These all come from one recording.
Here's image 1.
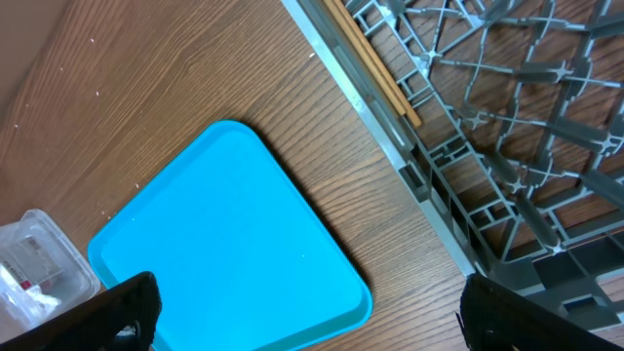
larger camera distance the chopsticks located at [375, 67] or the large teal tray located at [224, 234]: the large teal tray
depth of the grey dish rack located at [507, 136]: 11.2 inches
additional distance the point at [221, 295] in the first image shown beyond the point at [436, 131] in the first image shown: 6.6 inches
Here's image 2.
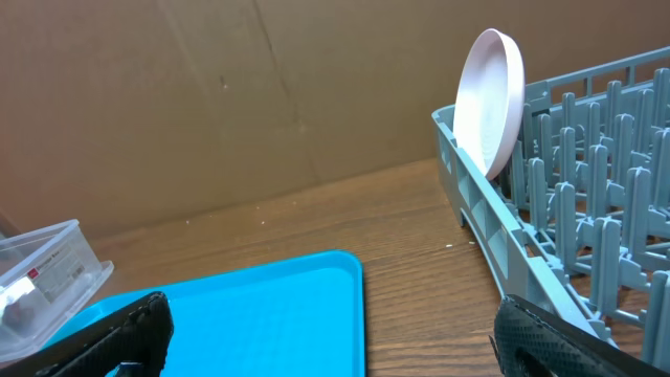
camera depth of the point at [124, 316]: 3.0 inches
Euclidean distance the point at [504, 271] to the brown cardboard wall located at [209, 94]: 21.0 inches
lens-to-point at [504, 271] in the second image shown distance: 10.1 inches
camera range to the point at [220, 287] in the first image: 18.3 inches
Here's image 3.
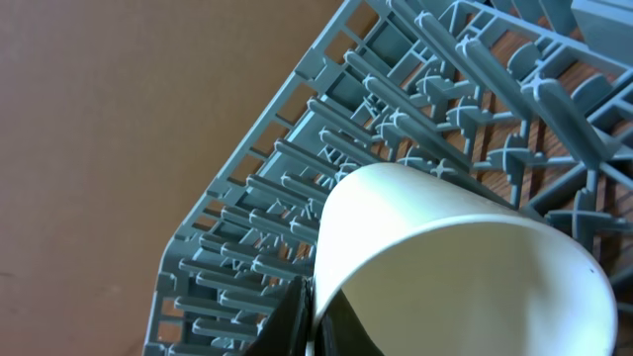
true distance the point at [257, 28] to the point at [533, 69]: 10.7 inches
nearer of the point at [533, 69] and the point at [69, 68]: the point at [533, 69]
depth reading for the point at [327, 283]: 3.2 inches
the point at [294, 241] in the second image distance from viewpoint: 19.8 inches
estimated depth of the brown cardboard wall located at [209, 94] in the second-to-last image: 23.4 inches
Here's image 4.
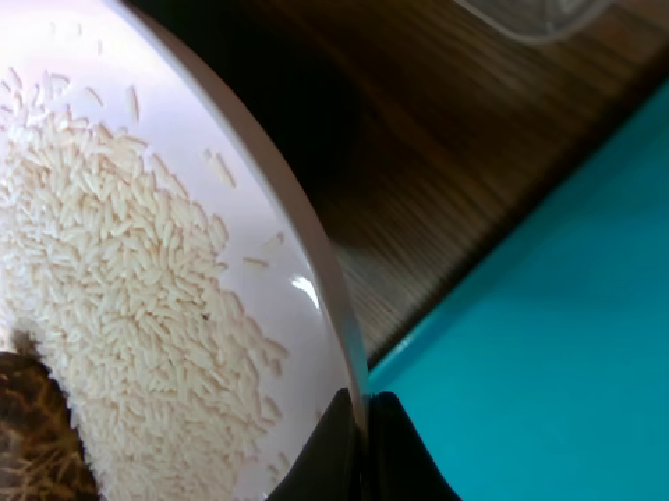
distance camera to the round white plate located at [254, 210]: 4.1 inches
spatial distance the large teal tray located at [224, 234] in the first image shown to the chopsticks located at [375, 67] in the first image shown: 11.4 inches
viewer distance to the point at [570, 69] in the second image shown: 20.7 inches
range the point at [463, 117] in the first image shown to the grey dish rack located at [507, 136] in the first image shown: 1.8 inches
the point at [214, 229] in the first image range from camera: 17.2 inches
